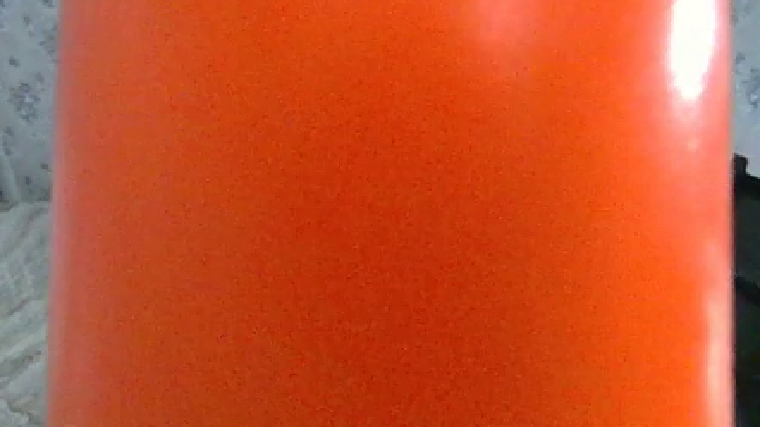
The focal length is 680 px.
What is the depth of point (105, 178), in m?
0.049
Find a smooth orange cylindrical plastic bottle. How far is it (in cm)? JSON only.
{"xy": [392, 264], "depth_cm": 4.4}
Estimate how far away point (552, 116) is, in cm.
4.5
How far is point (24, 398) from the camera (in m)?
0.477
